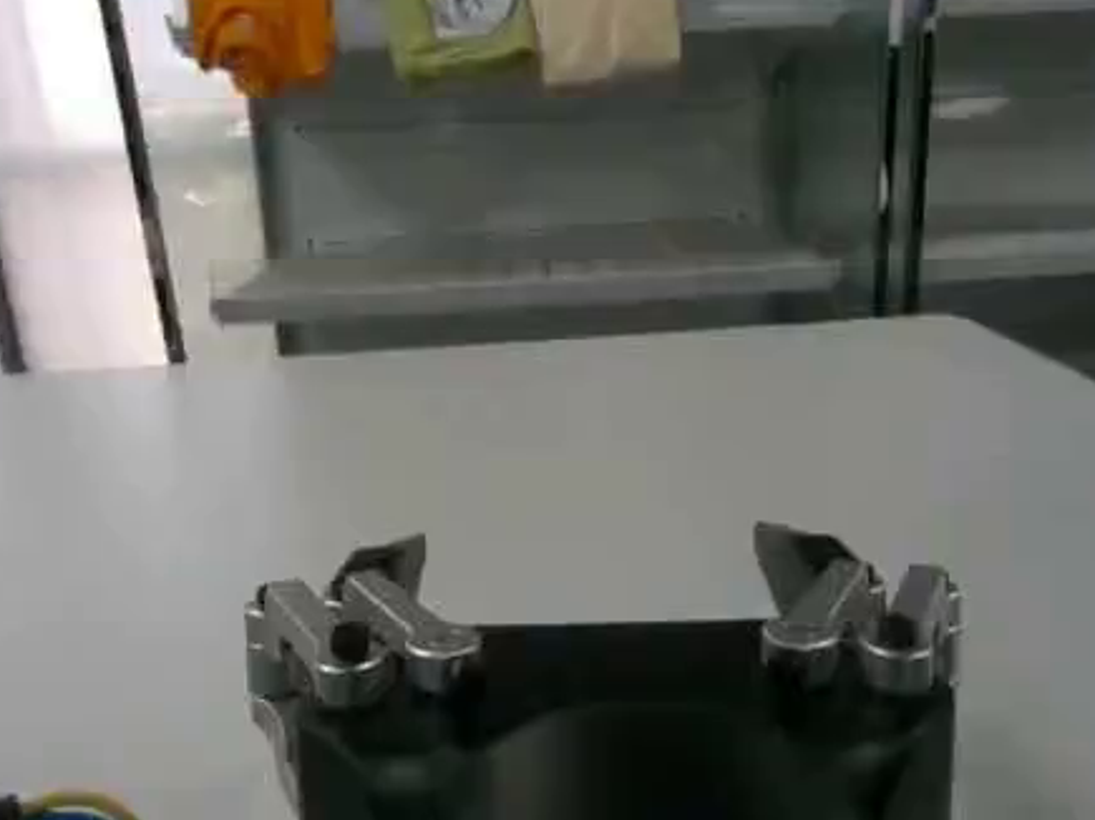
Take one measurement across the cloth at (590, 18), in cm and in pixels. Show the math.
True size ≈ 18.6 cm
Opposite edges: (537, 26), (676, 6)
Size in the image = √((676 − 537)² + (26 − 6)²) = 140 px
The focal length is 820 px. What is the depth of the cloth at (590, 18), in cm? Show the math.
Distance from the camera = focal length × true size ÷ size in the image = 820 × 18.6 ÷ 140 = 108.9 cm
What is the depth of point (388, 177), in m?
1.47
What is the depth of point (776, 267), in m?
1.20
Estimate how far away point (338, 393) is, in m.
0.54
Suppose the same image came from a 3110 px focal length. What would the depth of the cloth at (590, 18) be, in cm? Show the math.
Distance from the camera = focal length × true size ÷ size in the image = 3110 × 18.6 ÷ 140 = 413.2 cm
